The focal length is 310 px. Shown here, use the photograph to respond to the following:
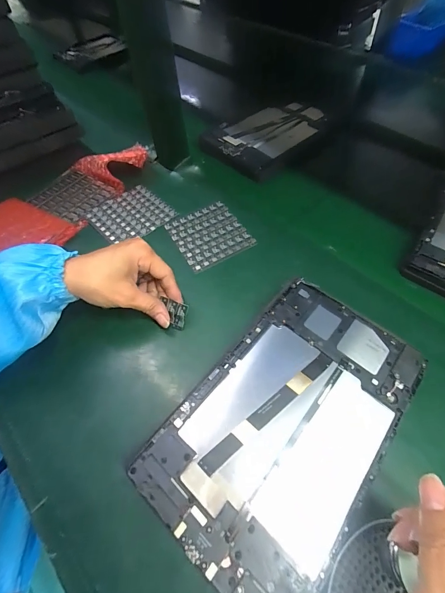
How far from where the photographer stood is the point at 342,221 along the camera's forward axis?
0.431m

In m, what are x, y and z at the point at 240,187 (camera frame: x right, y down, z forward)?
(0.030, -0.180, 0.487)

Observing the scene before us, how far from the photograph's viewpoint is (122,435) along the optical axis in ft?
1.023

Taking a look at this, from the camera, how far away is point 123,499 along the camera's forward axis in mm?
286

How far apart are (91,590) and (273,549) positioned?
0.133 metres

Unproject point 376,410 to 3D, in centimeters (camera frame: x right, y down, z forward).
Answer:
(14.1, 10.1, 29.2)

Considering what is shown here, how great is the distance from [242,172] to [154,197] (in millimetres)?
147

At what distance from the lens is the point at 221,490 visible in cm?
25.8

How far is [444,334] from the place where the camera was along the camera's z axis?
13.34 inches

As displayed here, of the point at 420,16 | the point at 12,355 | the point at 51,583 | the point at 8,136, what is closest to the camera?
the point at 12,355

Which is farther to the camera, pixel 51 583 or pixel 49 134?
pixel 49 134

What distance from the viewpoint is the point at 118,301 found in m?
0.321

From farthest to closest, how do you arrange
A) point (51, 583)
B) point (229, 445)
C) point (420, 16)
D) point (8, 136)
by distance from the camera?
point (420, 16) → point (8, 136) → point (51, 583) → point (229, 445)

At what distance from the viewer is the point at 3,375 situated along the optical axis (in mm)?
343

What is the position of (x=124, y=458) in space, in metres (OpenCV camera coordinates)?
(-0.084, 0.138, 0.303)

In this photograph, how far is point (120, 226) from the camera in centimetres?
44.9

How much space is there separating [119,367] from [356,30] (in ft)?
3.354

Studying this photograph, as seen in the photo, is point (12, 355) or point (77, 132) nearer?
point (12, 355)

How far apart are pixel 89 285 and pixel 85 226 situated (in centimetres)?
18.0

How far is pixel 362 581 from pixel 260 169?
468mm

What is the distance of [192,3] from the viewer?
1190 millimetres

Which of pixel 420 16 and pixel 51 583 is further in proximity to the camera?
pixel 420 16

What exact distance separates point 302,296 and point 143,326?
18.0 centimetres
